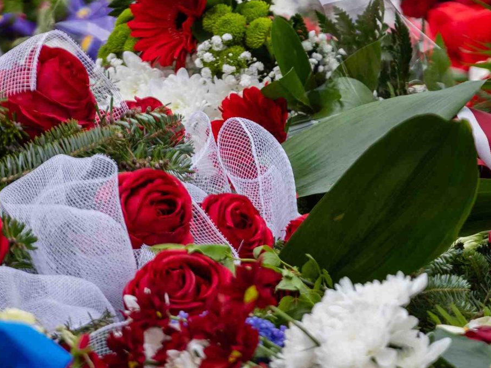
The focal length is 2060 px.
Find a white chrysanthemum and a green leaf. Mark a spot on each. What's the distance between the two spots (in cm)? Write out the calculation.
White chrysanthemum: at (360, 348), depth ≈ 113.3 cm
Green leaf: at (393, 204), depth ≈ 123.6 cm
Gap across the image ≈ 8.1 cm
Depth gap = 123.6 - 113.3 = 10.3 cm
Distance = √(gap across the image² + depth gap²) = √(8.1² + 10.3²) = 13.1 cm
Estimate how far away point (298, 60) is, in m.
1.45
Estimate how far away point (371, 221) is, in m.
1.24
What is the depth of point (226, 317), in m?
1.14
